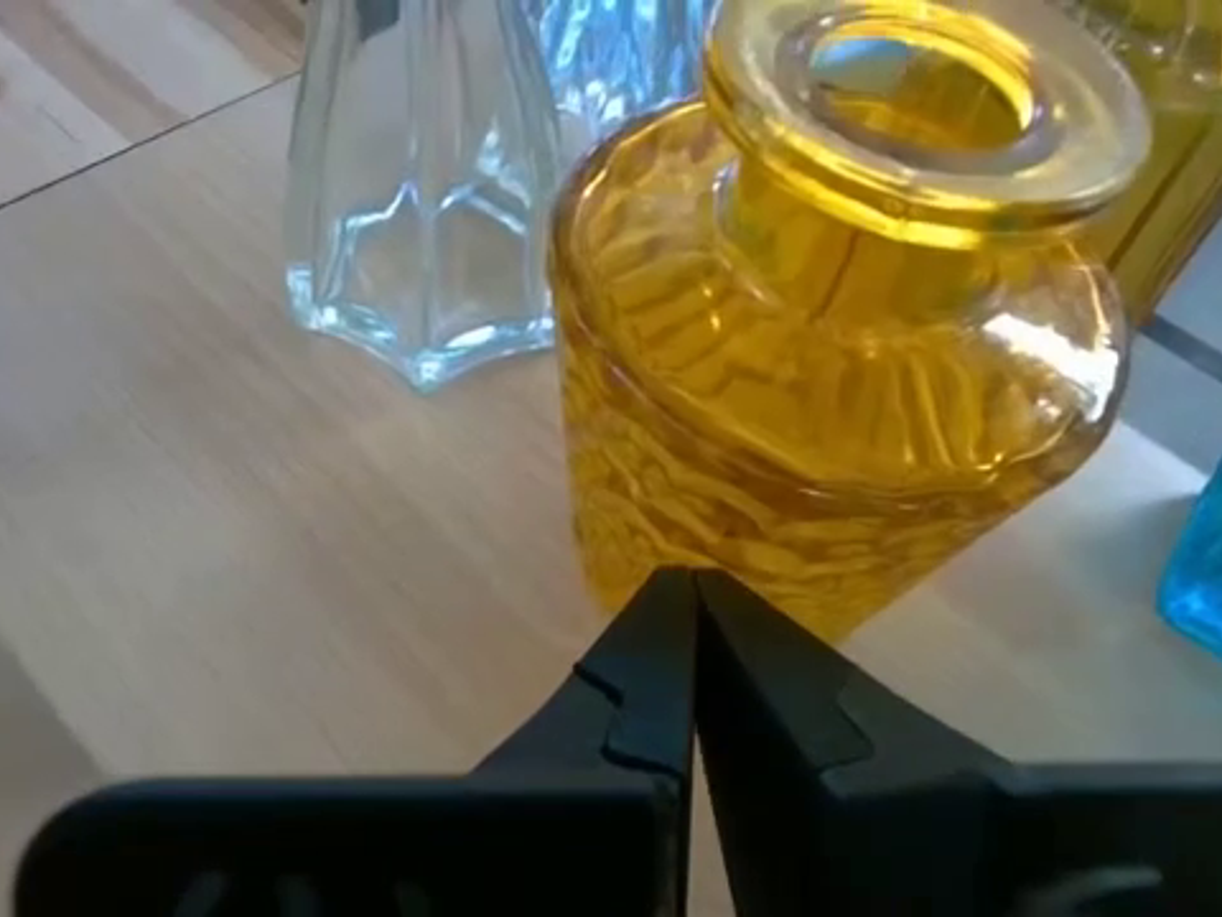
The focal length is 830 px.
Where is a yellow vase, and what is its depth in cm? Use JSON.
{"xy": [841, 322], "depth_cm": 9.2}
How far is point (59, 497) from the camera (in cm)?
15.5
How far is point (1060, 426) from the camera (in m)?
0.09
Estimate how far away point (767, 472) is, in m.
0.09
